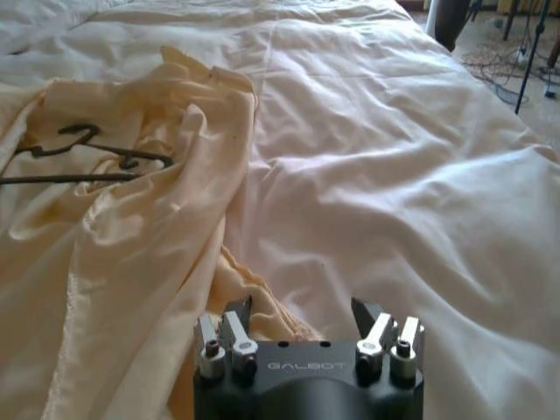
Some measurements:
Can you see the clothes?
Yes.
